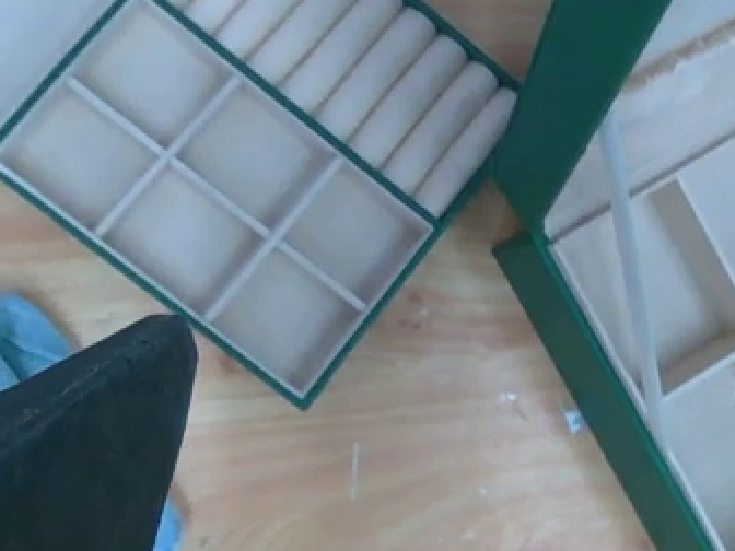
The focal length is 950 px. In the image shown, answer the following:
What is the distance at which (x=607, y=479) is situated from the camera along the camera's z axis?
0.398 meters

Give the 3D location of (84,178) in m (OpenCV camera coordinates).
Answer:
(-0.108, -0.038, 0.375)

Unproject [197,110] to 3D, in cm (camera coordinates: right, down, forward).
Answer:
(-6.6, -6.6, 38.2)

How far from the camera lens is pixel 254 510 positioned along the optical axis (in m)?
0.379

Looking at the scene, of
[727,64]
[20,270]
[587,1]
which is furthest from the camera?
[20,270]

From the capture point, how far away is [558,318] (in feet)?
1.182

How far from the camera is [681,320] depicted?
1.305ft

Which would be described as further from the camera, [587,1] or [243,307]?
[243,307]

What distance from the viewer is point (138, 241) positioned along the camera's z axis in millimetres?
375

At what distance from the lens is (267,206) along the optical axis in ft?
1.259

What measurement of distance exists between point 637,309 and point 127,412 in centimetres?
27.2

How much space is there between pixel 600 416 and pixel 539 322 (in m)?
0.045

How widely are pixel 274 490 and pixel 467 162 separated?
0.150 meters

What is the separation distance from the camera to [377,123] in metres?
0.374

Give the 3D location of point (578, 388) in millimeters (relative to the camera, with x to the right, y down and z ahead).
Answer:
(87, 46, 384)

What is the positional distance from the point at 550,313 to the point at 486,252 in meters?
0.044

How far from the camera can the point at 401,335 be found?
1.277 ft

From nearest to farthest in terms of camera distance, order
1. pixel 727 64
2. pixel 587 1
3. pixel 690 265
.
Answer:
1. pixel 587 1
2. pixel 727 64
3. pixel 690 265

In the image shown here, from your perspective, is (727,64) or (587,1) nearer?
(587,1)

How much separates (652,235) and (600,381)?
7.9 cm

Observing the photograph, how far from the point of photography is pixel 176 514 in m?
0.361

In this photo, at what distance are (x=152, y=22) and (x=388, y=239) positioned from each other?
127 millimetres

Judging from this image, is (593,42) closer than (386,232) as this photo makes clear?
Yes
